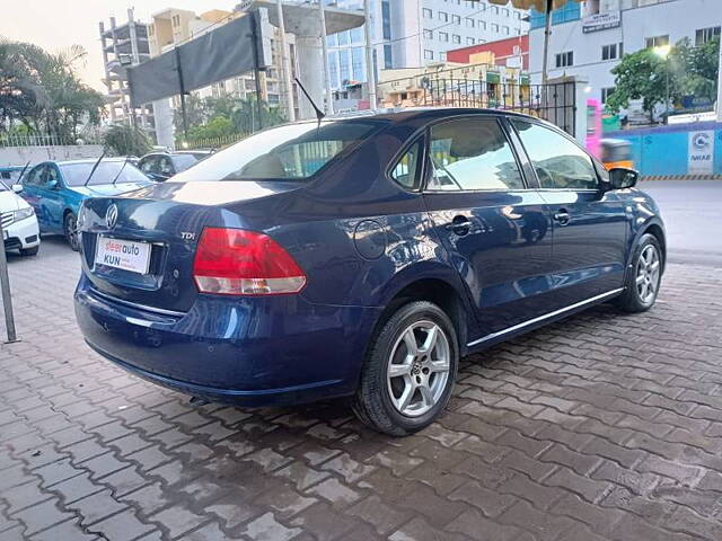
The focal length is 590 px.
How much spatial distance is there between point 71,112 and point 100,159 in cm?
1700

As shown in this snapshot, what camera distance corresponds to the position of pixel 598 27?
4688 cm

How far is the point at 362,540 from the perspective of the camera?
7.13ft

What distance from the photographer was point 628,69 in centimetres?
3703

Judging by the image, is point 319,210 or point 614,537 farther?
point 319,210

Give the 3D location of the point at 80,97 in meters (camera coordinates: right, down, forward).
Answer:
(-11.53, -7.12, 24.44)

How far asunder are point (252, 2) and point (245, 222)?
12401mm

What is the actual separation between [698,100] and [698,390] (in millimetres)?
41511

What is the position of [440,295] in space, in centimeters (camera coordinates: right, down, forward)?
(42, 13, 314)

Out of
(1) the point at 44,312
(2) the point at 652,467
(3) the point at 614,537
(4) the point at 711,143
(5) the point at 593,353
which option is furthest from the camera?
(4) the point at 711,143

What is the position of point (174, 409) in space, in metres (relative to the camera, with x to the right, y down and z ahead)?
(-1.07, 0.80, 3.41)

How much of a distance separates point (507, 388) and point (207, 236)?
6.55ft

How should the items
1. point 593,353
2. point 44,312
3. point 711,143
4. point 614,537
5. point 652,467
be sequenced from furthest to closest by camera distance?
point 711,143 > point 44,312 > point 593,353 > point 652,467 > point 614,537

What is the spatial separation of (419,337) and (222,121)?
2344 inches

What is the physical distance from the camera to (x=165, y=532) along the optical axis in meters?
2.28

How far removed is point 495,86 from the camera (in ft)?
41.9

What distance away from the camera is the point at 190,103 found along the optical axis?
224 ft

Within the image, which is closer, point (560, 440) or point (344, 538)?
point (344, 538)

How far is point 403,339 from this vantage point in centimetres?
287

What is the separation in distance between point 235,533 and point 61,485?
0.97 m

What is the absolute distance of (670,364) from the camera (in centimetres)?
370

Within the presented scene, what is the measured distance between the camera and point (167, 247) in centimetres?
255

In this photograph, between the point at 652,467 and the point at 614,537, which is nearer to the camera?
the point at 614,537
